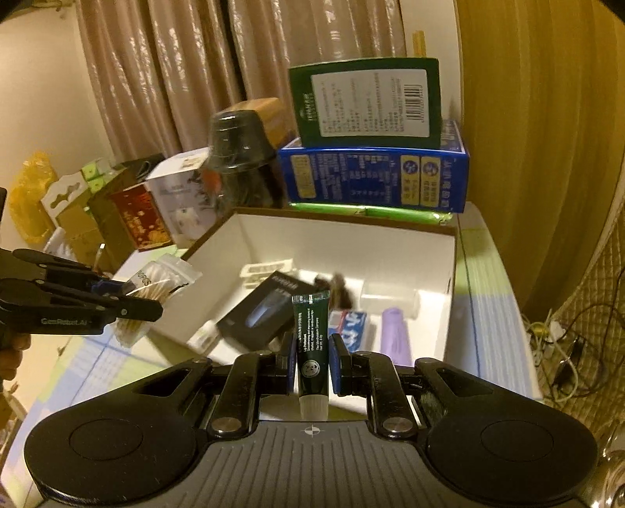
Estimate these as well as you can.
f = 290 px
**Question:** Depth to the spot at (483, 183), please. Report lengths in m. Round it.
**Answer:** Roughly 0.54 metres.

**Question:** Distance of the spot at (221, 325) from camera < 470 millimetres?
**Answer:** Yep.

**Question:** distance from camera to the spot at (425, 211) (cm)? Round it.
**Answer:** Roughly 39 centimetres.

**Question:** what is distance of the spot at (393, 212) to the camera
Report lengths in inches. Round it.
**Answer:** Roughly 16 inches.

